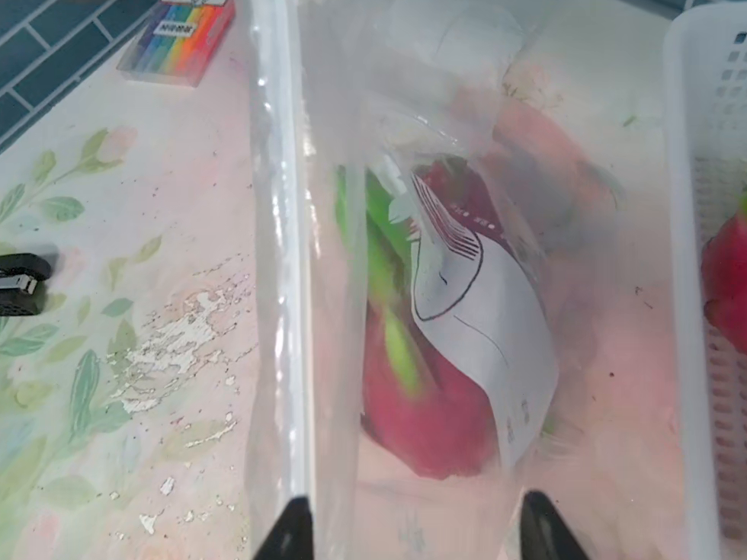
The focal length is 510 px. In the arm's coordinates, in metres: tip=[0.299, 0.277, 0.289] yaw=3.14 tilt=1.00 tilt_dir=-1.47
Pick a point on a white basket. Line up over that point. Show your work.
White basket: at (694, 302)
Going straight down, the gripper lands at: (473, 537)
Error right in the picture ≈ 0.125 m
Error up in the picture ≈ 0.098 m
Picture right, in the arm's axes = (cos(yaw), sin(yaw)) = (cos(3.14), sin(3.14)) = (-1.000, 0.002)
Picture up, in the arm's axes = (-sin(yaw), cos(yaw)) = (-0.002, -1.000)
Move = error right × picture right + error up × picture up = 0.125 × (-1.000, 0.002) + 0.098 × (-0.002, -1.000) = (-0.125, -0.098) m
Target = tip + move = (0.299, 0.277) + (-0.125, -0.098) = (0.174, 0.179) m
Length of the move = √((-0.125)² + (-0.098)²) = 0.159 m
Lined up to begin with (within 0.02 m)? 0.159 ≥ 0.02, so no
